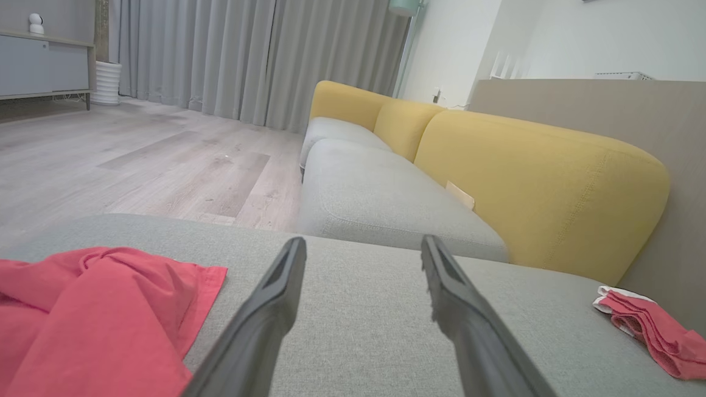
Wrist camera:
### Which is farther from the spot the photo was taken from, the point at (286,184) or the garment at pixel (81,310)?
the point at (286,184)

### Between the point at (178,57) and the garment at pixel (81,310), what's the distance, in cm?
397 cm

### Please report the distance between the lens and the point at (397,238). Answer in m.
0.72 m

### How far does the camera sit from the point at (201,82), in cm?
350 cm

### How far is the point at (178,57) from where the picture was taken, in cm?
336 cm

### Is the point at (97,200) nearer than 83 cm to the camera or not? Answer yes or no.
no

